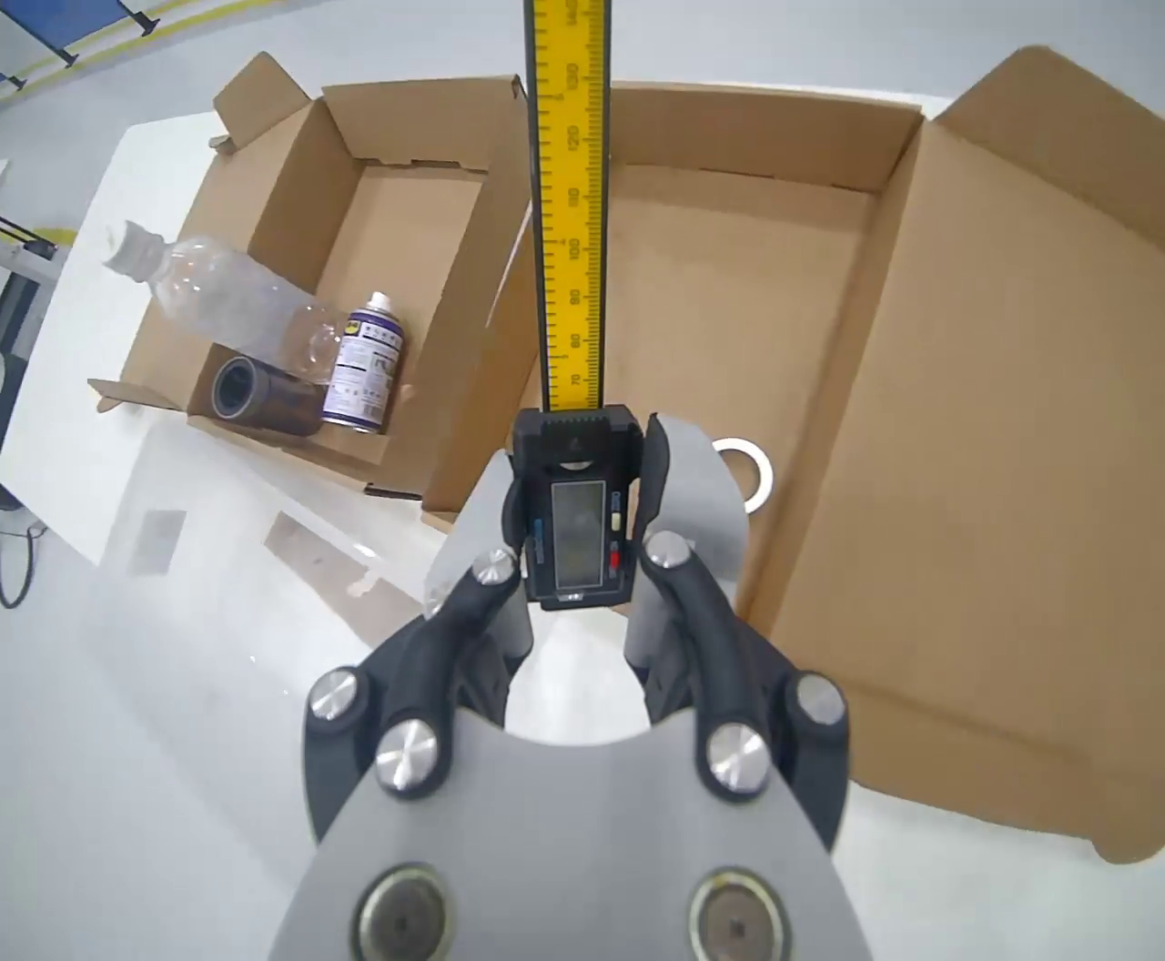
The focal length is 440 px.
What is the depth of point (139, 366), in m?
0.465
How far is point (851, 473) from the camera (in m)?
0.209
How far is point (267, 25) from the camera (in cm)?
206.5
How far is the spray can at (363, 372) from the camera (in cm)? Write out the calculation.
Physical size ≈ 11.3 cm
Opposite edges: (349, 427), (385, 295)
Apparent size = sqrt((385 - 349)^2 + (427 - 295)^2) = 137 px
Depth = focal length * physical size / apparent size = 440 * 11.3 / 137 = 36.3 cm
